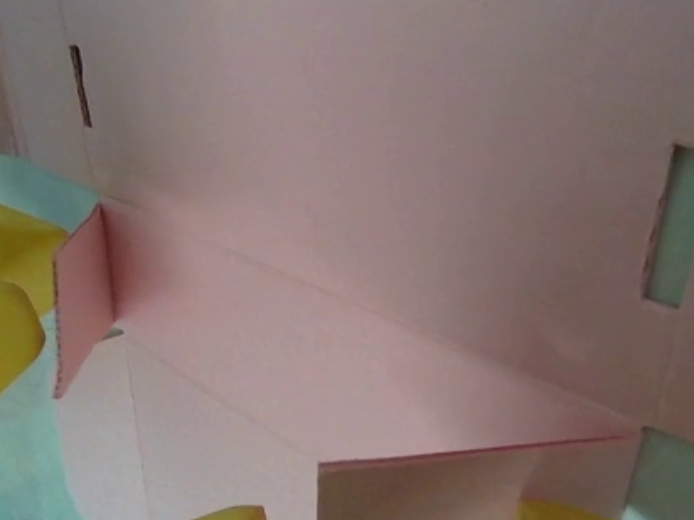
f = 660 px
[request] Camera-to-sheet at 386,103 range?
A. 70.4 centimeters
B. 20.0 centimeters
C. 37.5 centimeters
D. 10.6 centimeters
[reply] D.
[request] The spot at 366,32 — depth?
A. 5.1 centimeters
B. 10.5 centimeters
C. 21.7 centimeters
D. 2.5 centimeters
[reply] B.
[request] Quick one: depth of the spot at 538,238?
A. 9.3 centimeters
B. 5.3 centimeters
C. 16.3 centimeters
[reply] A.
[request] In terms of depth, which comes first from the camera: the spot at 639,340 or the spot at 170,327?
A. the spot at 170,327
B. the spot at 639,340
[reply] B.
